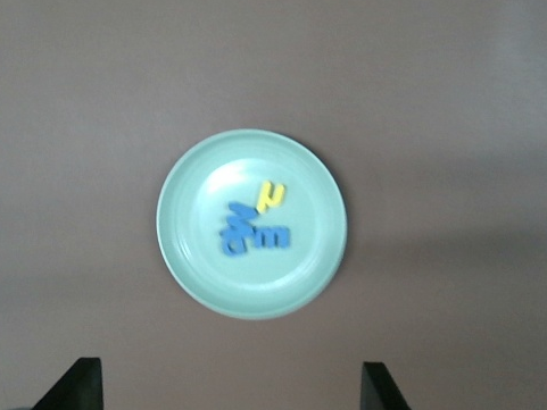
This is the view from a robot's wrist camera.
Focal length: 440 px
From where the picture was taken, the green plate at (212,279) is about 0.489 metres away.
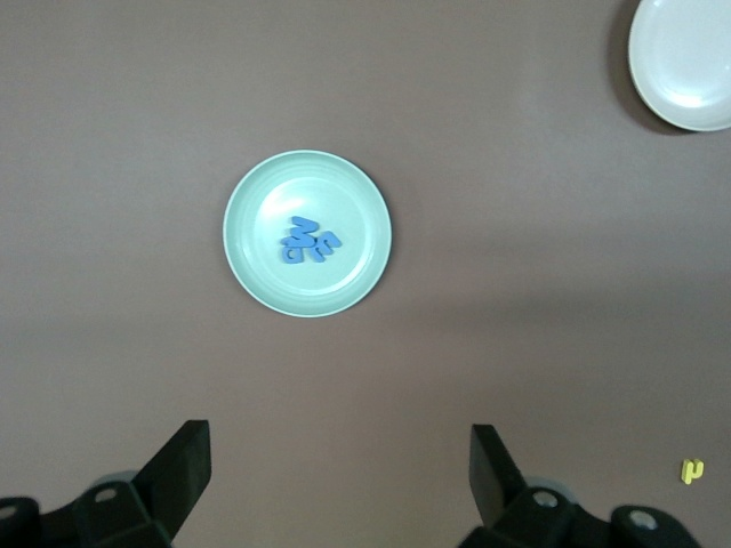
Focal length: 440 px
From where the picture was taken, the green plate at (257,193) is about 0.534 metres away.
